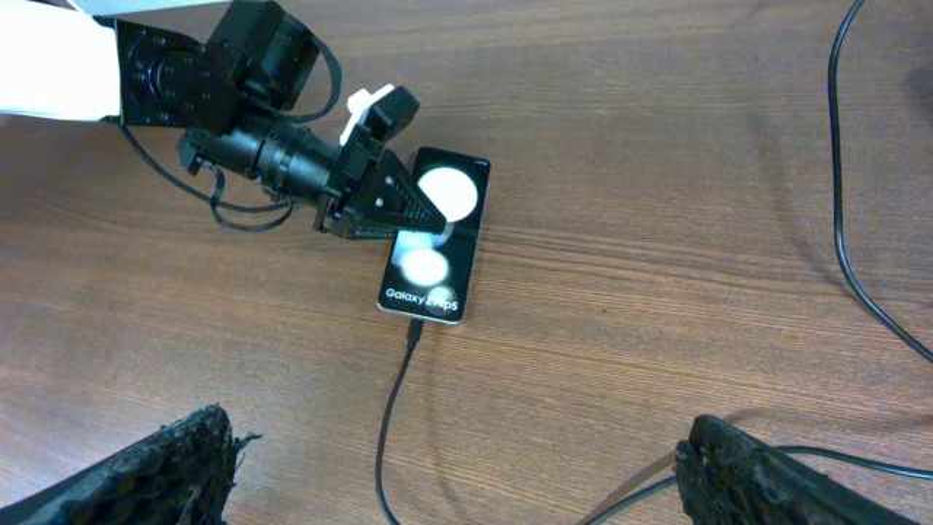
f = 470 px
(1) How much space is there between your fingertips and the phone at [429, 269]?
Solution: About 309 mm
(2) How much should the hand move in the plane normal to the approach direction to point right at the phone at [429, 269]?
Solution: Left by 30 mm, down by 101 mm
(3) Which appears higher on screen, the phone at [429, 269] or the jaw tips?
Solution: The phone at [429, 269]
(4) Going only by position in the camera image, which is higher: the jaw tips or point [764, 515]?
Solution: The jaw tips
